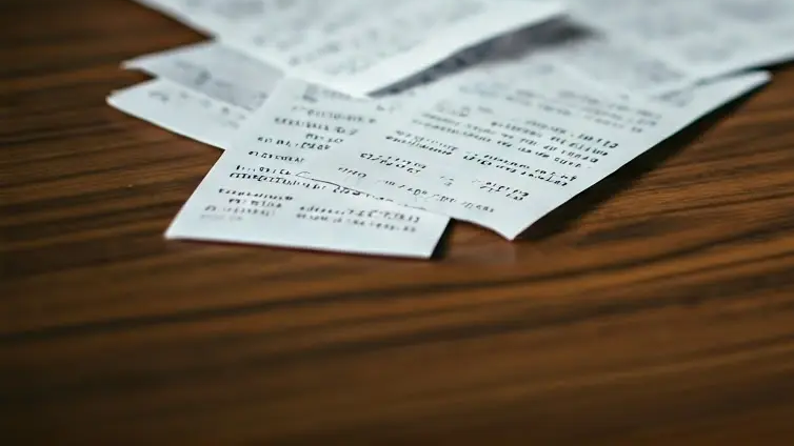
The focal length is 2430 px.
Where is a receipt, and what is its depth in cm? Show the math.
Position in the image: (514, 142)
Edges: (308, 175), (765, 81)
Size in pixels = sqrt((765 - 308)^2 + (175 - 81)^2) = 467 px
True size: about 12.8 cm
Distance = focal length * true size / size in pixels = 2430 * 12.8 / 467 = 66.6 cm
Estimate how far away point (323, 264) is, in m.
0.613
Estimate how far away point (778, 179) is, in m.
0.662
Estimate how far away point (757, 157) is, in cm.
67.4
